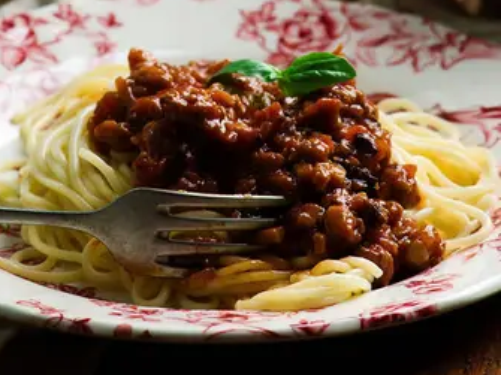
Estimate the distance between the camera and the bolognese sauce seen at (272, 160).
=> 74.0 cm
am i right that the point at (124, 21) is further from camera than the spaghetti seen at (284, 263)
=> Yes
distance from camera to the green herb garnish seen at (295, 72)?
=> 76.7 cm
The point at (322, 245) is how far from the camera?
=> 72.1 cm
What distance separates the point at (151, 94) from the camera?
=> 77.0 cm
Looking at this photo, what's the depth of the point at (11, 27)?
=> 85.4 cm
